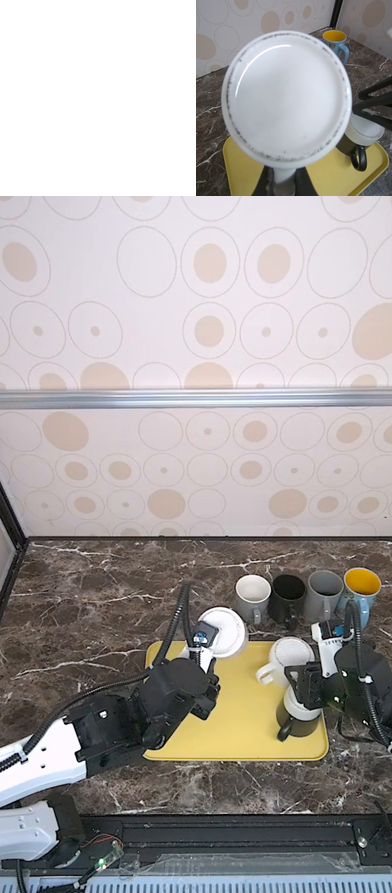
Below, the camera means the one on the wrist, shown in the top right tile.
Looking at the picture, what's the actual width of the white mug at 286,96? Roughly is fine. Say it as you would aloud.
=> Seven centimetres.
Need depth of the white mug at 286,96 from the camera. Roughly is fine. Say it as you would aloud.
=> Seven centimetres.
